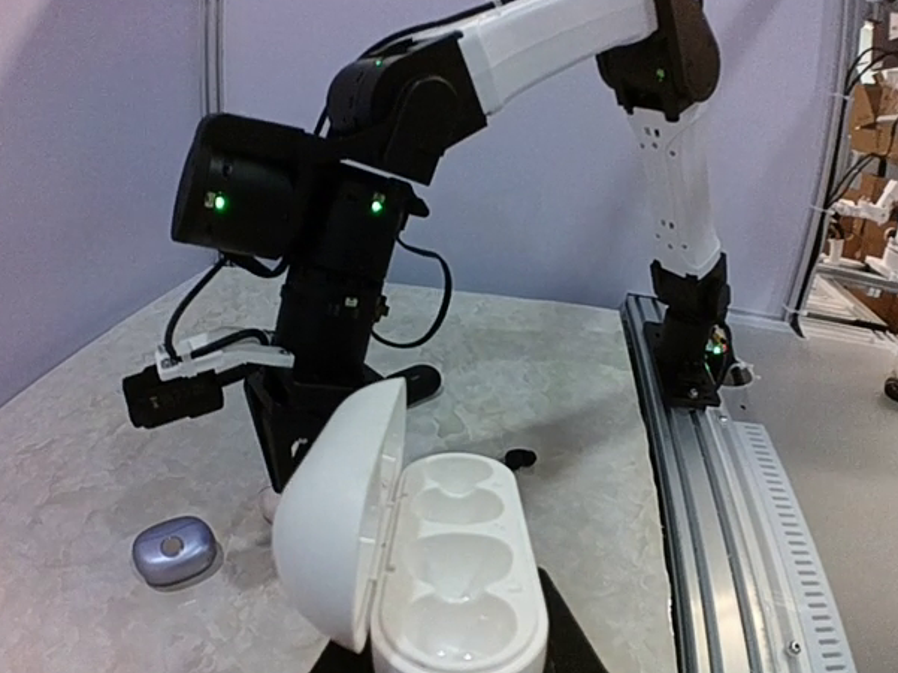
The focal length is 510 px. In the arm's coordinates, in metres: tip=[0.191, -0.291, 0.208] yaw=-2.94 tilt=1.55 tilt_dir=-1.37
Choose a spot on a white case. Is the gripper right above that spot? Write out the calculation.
White case: pixel (438, 591)
Spot straight below the gripper: (457, 592)
Offset right in the picture ≈ -0.004 m
Offset up in the picture ≈ -0.015 m
Picture right, in the arm's axes = (cos(yaw), sin(yaw)) = (cos(-2.94), sin(-2.94)) = (-0.980, -0.200)
Picture up, in the arm's axes = (-sin(yaw), cos(yaw)) = (0.200, -0.980)
Move = offset right × picture right + offset up × picture up = -0.004 × (-0.980, -0.200) + (-0.015) × (0.200, -0.980) = (0.001, 0.015) m
Target = tip + move = (0.191, -0.291) + (0.001, 0.015) = (0.192, -0.276) m
Distance to move = √(0.001² + 0.015²) = 0.015 m
Lined up (within 0.02 m)? 0.015 < 0.02, so yes
